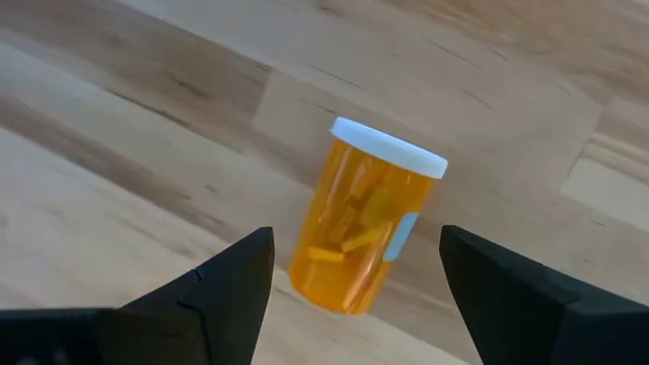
[request] I wonder if the spot at pixel (351, 332) is further away from the camera than the orange bottle seen at (368, 227).
[reply] yes
[request] Depth estimate for the spot at pixel (199, 251), please. Roughly is fine. Tell me briefly.
[reply] Approximately 168mm.
[request] How far is the spot at pixel (551, 316) from where the picture was taken? Roughly is fine. Tell me briefly.
[reply] Depth: 61mm.
